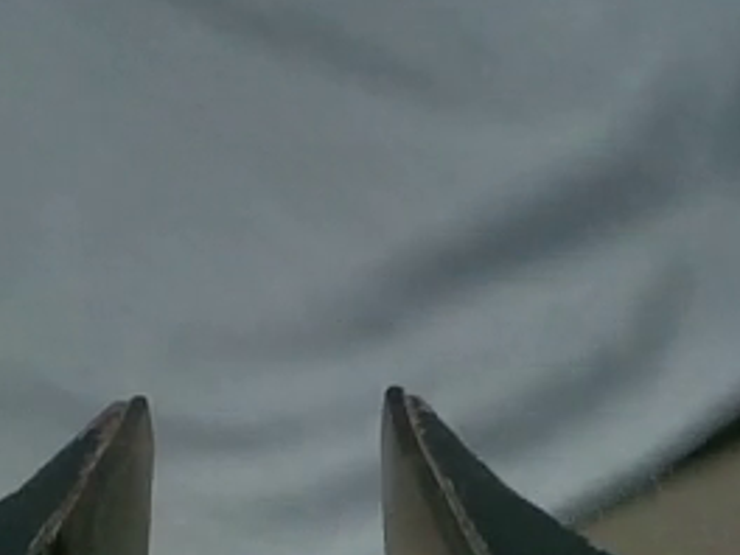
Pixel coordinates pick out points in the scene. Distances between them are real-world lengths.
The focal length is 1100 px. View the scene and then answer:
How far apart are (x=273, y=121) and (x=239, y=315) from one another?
0.195 feet

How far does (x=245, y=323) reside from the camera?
316 mm

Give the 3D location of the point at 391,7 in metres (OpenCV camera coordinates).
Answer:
(0.005, -0.068, 0.280)

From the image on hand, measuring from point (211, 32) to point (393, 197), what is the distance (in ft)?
0.237

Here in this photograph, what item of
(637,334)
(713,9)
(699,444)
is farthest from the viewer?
(699,444)

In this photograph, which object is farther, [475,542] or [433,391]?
[433,391]

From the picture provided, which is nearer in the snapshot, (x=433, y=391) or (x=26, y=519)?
(x=26, y=519)

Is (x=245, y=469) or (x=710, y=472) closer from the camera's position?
(x=245, y=469)

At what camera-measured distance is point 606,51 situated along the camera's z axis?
1.008 feet

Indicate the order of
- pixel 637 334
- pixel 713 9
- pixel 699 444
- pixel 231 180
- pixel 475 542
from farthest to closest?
pixel 699 444 > pixel 637 334 > pixel 713 9 > pixel 231 180 > pixel 475 542

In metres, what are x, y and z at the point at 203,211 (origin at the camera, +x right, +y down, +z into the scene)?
(-0.045, -0.018, 0.292)

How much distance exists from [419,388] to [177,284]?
0.295 ft

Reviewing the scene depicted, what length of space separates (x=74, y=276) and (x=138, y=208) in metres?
0.026

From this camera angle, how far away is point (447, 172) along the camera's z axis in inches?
12.23

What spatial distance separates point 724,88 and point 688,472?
15.0cm

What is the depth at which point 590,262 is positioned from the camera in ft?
1.130

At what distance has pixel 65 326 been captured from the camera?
297 mm

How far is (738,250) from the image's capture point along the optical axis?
1.187 ft

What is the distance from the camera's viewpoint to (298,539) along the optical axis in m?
0.368

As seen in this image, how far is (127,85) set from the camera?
0.268 m

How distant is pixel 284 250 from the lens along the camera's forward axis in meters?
0.307

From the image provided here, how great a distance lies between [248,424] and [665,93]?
156 mm

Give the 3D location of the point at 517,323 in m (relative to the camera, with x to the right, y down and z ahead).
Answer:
(0.045, 0.014, 0.348)
